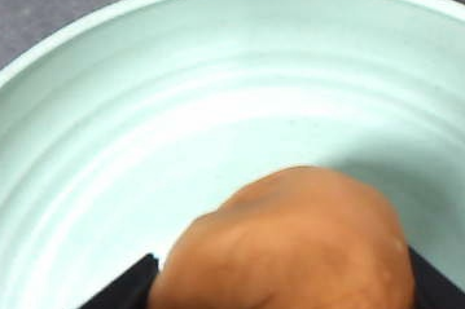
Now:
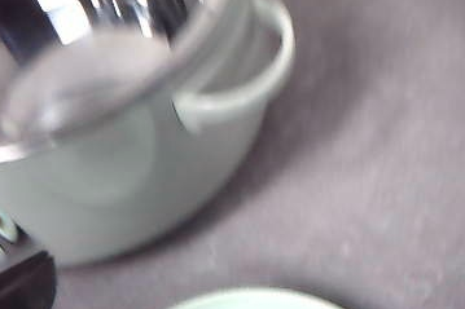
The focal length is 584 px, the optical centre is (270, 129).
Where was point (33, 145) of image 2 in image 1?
out of view
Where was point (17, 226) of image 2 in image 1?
out of view
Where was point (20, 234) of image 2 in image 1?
out of view
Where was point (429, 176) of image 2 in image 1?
out of view
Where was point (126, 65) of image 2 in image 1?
out of view
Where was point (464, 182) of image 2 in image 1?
out of view
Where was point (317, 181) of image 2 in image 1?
out of view
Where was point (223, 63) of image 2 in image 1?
out of view
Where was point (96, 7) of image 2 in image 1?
out of view
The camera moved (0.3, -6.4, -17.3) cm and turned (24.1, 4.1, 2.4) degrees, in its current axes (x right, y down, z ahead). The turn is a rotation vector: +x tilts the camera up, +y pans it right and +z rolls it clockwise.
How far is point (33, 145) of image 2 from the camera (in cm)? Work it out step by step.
Match in image 1: out of view, so can't triangulate
Depth by eye: about 24.3 cm
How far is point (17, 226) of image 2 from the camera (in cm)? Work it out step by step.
Match in image 1: out of view, so can't triangulate
Depth by eye: about 28.2 cm
